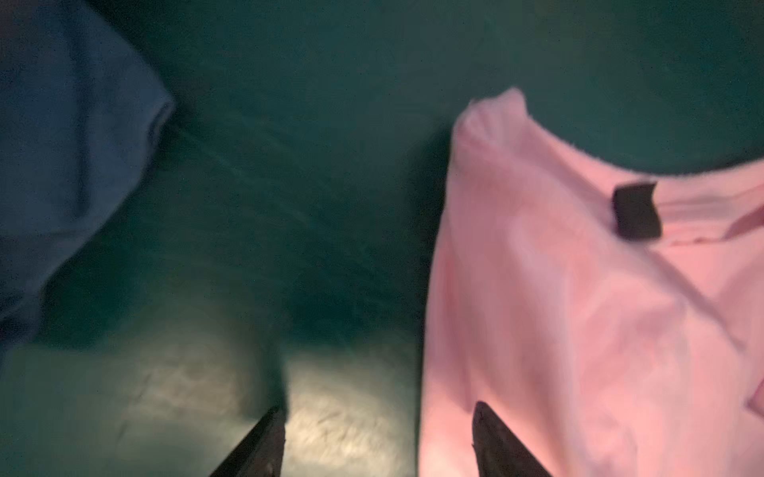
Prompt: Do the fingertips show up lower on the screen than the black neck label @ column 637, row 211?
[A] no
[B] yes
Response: [B] yes

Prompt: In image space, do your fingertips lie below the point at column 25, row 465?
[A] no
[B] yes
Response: [A] no

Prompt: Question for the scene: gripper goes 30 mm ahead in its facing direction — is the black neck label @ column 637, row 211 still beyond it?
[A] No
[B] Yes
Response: [B] Yes

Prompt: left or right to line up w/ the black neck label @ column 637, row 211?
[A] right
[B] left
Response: [A] right

